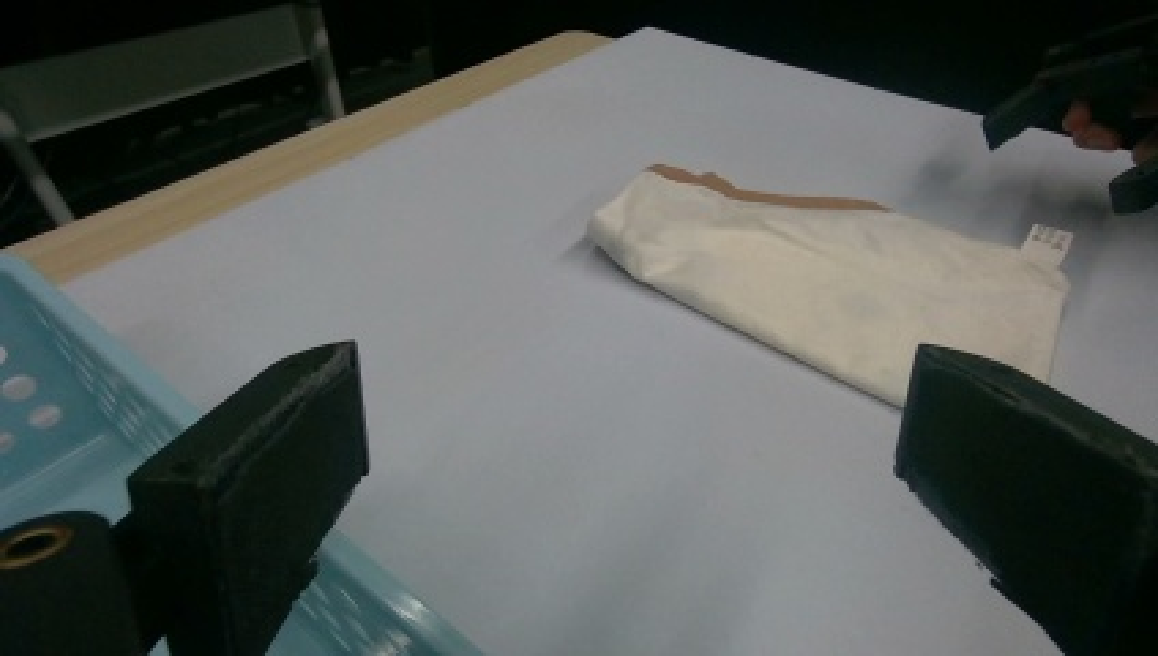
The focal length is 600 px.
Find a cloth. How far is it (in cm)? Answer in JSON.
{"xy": [831, 274], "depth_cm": 32.8}
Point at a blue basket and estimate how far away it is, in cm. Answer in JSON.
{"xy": [55, 397], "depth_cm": 21.8}
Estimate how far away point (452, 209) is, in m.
0.376
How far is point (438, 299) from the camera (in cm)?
31.3
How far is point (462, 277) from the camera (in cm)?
32.7
